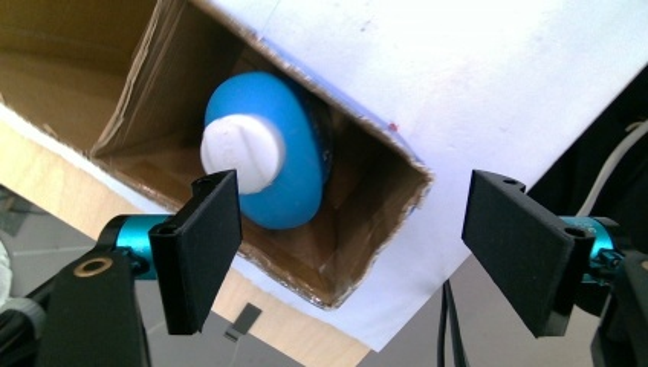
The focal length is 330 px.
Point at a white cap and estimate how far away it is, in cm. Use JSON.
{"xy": [242, 147], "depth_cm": 13.7}
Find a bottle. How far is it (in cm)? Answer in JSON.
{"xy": [262, 136], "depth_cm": 13.5}
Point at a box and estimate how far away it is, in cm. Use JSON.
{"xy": [115, 66], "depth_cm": 29.3}
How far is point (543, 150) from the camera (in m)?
0.316
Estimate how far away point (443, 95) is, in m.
0.308
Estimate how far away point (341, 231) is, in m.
0.268
